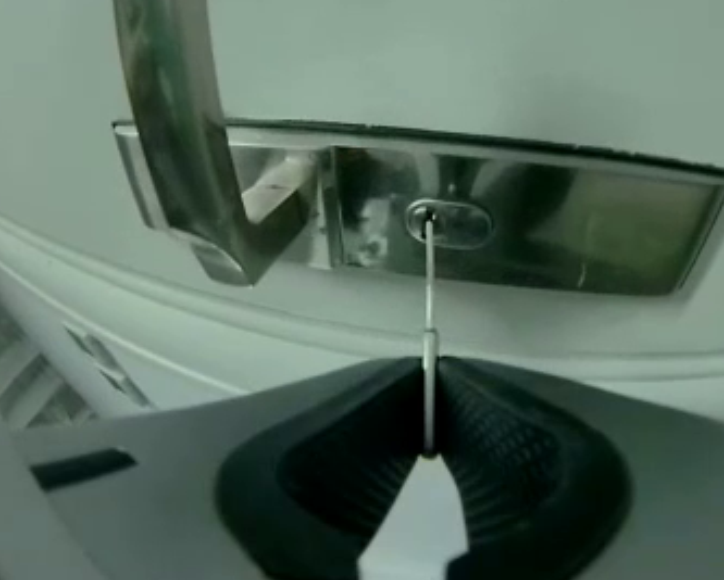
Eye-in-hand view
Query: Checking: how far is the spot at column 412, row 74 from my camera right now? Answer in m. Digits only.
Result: 0.10
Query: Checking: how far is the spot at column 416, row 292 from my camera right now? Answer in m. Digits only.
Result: 0.18
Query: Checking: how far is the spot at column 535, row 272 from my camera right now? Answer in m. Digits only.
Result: 0.14
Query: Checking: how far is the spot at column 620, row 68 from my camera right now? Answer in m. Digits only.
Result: 0.07
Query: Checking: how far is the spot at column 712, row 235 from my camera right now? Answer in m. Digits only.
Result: 0.10
